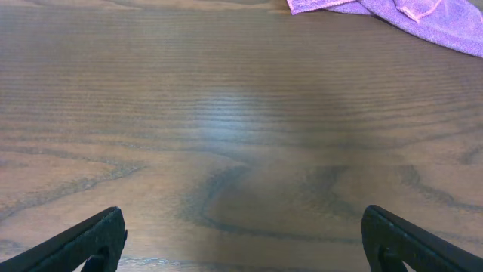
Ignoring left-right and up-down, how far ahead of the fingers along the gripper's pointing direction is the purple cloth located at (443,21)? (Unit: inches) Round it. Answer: 9 in
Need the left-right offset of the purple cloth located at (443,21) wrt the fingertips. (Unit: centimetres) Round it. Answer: 22 cm to the right
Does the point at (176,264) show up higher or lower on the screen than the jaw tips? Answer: lower
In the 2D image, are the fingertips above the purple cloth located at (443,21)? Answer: no
